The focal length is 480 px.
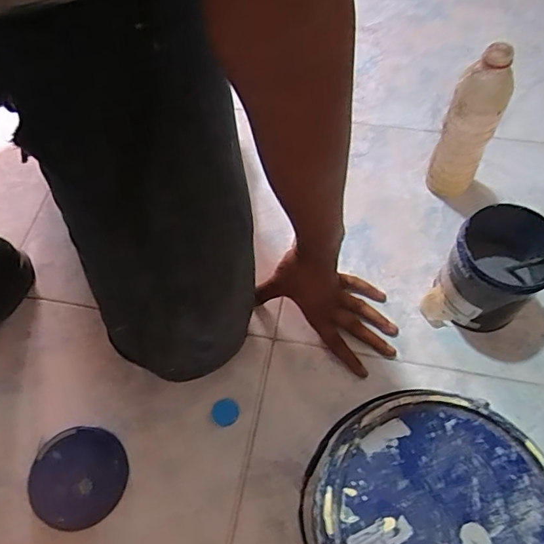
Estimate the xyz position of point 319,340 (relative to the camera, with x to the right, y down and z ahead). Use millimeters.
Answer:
(59, 86, 599)

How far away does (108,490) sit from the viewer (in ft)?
1.730

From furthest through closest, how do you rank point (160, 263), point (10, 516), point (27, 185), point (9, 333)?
point (27, 185) > point (9, 333) > point (10, 516) > point (160, 263)

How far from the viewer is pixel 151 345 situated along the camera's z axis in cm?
47.8

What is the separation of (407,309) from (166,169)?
1.146 feet

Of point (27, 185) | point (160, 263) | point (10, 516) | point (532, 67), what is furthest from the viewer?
point (532, 67)

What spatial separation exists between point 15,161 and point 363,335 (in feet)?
2.011

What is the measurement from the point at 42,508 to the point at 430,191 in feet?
2.102

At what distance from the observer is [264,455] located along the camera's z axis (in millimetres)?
553

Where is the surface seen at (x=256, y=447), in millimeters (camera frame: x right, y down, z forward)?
(-18, 206, 558)

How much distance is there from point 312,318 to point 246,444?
170mm

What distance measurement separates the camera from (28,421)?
580 millimetres

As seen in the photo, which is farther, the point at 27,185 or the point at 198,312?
the point at 27,185

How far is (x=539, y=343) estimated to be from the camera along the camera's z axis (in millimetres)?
573

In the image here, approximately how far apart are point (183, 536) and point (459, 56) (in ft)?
2.643

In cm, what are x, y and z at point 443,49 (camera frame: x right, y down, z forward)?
(29.4, -38.2, 83.4)

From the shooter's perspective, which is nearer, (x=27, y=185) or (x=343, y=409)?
(x=343, y=409)

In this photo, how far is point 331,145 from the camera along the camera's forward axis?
433 mm

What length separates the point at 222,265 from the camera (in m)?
0.504

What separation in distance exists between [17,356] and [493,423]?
566 millimetres

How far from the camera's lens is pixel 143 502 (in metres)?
0.534

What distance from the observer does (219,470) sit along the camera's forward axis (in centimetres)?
54.9

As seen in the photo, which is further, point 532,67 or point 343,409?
point 532,67
